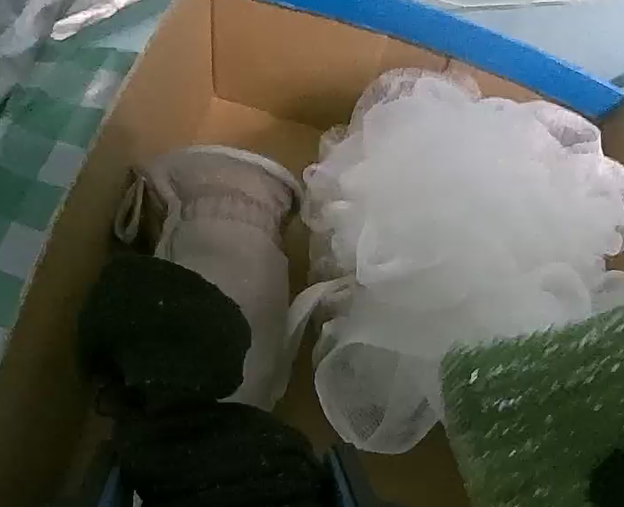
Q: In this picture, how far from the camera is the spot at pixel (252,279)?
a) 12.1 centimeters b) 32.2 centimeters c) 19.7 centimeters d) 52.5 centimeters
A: c
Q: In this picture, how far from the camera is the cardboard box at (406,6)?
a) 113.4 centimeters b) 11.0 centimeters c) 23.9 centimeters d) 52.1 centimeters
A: c
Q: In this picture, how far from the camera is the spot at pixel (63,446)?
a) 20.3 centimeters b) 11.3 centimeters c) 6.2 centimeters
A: a
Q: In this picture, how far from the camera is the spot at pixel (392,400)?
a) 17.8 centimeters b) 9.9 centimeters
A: a
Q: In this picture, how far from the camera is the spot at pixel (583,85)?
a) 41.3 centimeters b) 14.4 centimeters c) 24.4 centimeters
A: c
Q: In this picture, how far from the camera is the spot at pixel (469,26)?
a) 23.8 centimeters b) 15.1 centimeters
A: a
